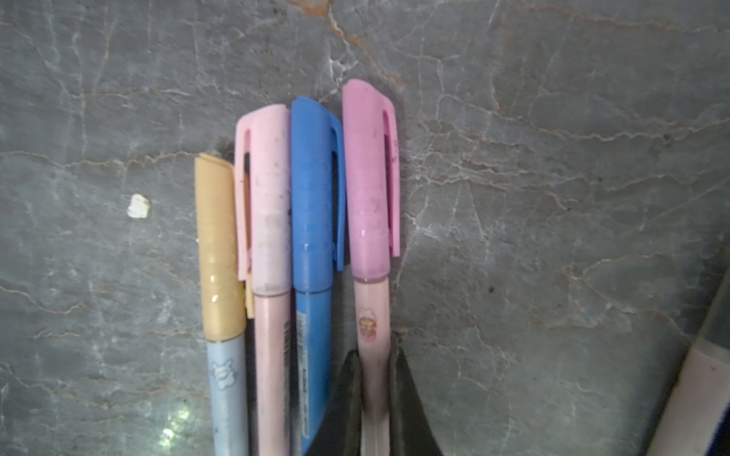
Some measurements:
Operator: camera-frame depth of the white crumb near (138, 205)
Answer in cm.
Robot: Maybe 9.6 cm.
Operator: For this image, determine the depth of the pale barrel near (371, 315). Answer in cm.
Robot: Estimated at 8.6 cm.
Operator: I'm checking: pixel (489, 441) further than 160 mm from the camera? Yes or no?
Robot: No.
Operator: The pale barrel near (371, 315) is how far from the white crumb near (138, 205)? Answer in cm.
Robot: I get 9.4 cm.
